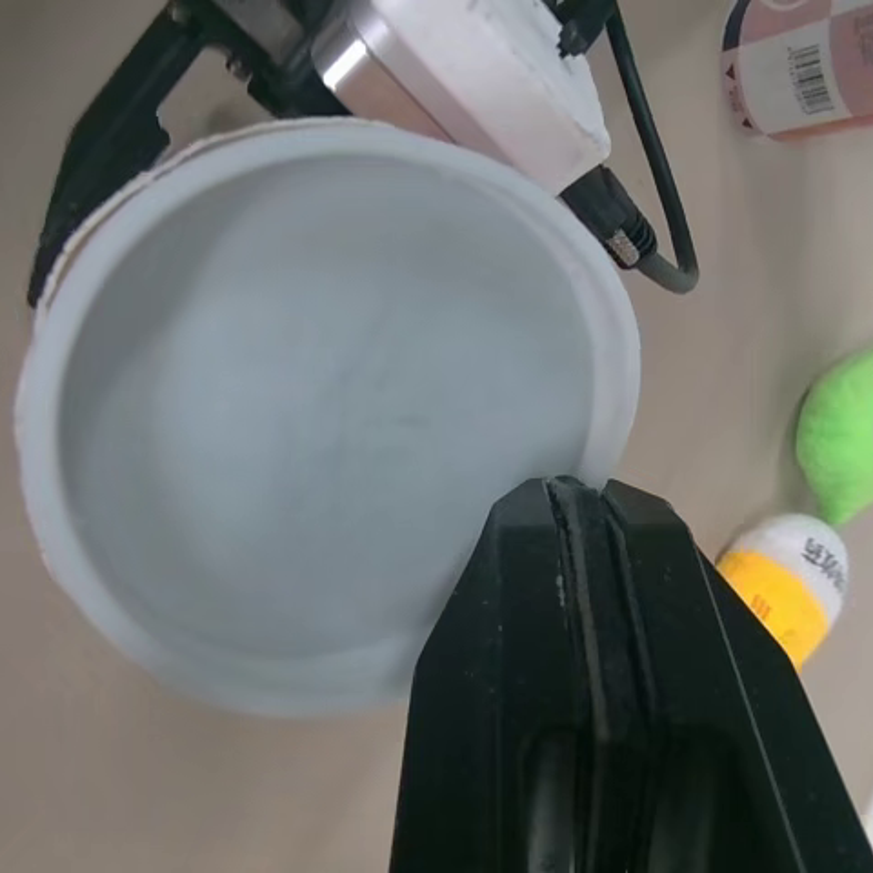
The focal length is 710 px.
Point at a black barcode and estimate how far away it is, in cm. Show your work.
Pixel: (808, 73)
Edge pixels: (802, 50), (818, 114)
Apparent size = √((818 − 802)² + (114 − 50)²) = 66 px
True size ≈ 2.5 cm
Depth = focal length × true size ÷ apparent size = 710 × 2.5 ÷ 66 = 26.9 cm
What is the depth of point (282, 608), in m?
0.095
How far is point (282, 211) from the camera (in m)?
0.082
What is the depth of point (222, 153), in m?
0.067
